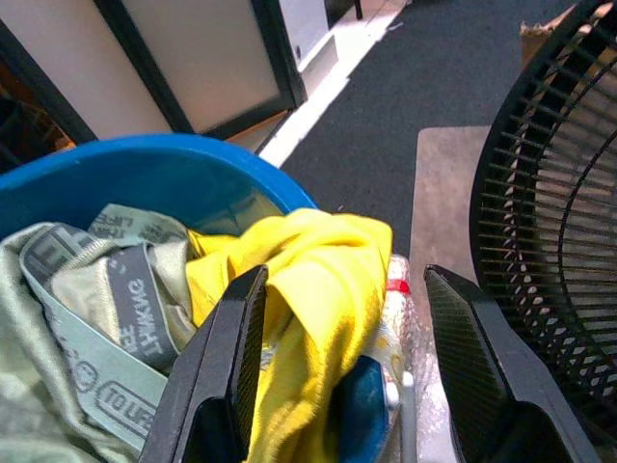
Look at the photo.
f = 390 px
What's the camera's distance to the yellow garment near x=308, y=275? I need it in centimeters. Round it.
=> About 11 centimeters.
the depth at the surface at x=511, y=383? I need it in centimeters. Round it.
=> About 7 centimeters.
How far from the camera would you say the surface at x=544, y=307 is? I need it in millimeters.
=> About 265 millimeters.
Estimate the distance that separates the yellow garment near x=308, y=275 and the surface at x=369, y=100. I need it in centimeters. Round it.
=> About 104 centimeters.
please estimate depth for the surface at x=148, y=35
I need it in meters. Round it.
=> About 0.87 meters.
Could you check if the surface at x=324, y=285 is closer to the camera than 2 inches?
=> No.
